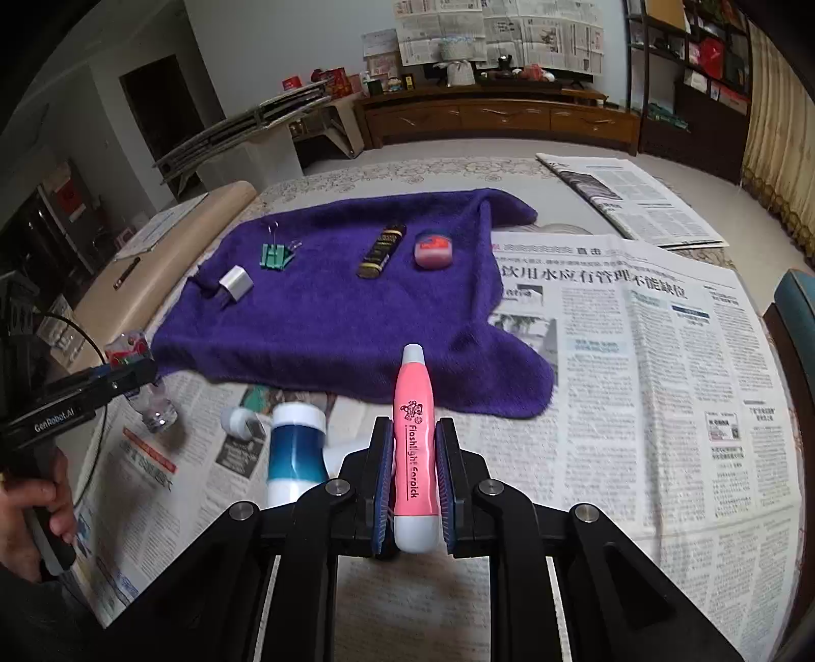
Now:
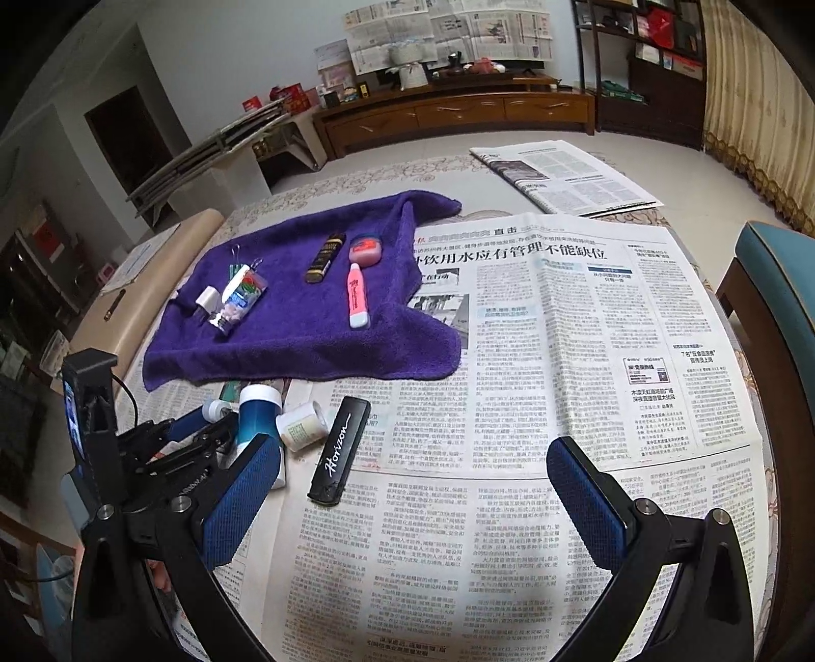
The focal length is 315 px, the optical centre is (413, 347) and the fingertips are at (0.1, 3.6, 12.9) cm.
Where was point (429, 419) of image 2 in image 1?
[514, 467]
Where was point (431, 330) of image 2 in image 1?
[526, 362]
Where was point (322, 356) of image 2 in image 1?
[386, 376]
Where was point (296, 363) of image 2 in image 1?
[350, 380]
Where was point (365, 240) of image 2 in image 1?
[435, 237]
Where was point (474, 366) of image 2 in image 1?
[566, 407]
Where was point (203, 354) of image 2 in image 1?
[226, 350]
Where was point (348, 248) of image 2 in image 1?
[413, 244]
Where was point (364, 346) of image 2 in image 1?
[448, 373]
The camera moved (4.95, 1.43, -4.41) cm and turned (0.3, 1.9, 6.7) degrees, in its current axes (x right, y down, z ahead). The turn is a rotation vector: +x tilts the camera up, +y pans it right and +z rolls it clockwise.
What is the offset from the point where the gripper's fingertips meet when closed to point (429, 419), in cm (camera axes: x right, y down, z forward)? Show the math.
Same point in image 1: (514, 467)
Lens distortion: too large to triangulate
Depth by eye ≈ 21.1 cm
Right of the camera = (x - centre x) * depth / focal length = (429 - 413) * 21.1 / 315 = 1.1 cm
Down from the camera = (y - centre y) * depth / focal length = (419 - 347) * 21.1 / 315 = 4.8 cm
Offset = (right, down, depth) - fingertips = (1.1, 4.8, 21.1) - (0.1, 3.6, 12.9) = (1.0, 1.2, 8.2) cm
Between the fingers? no
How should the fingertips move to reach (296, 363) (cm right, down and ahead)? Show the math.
Same point in image 1: (350, 380)
Lens distortion: too large to triangulate
Depth by eye ≈ 24.1 cm
Right of the camera ≈ -9.5 cm
Down from the camera ≈ 1.2 cm
Offset = (right, down, depth) - fingertips = (-9.5, 1.2, 24.1) - (0.1, 3.6, 12.9) = (-9.6, -2.4, 11.2) cm
Between the fingers? no
